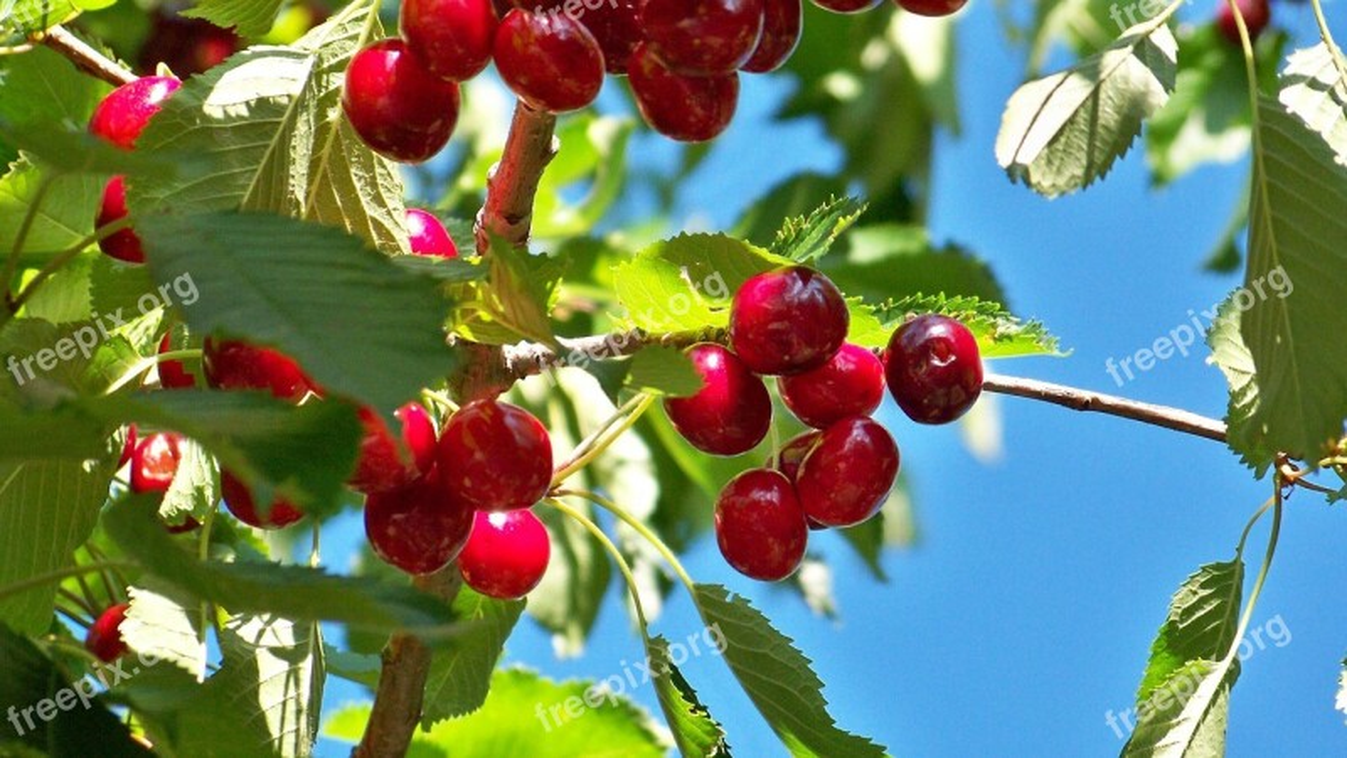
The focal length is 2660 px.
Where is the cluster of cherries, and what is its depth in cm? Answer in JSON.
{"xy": [824, 401], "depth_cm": 51.6}
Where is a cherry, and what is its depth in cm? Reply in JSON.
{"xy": [398, 103], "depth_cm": 47.8}
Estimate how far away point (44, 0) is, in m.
0.547
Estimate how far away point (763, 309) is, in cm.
48.3
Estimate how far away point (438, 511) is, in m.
0.485
